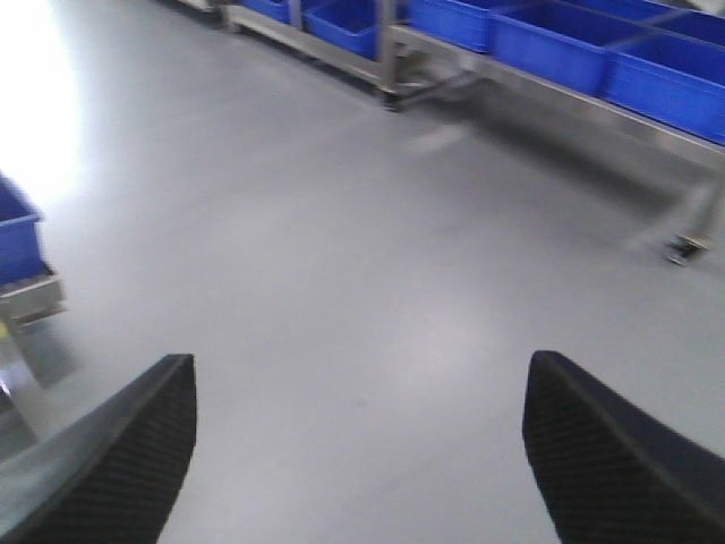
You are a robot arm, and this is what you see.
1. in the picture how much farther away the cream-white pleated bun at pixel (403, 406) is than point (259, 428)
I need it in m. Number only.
cream-white pleated bun not visible
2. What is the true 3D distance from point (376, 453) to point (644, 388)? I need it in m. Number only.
0.638
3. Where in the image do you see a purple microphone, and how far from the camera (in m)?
not visible
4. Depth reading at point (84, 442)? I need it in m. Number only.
0.086
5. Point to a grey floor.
(341, 227)
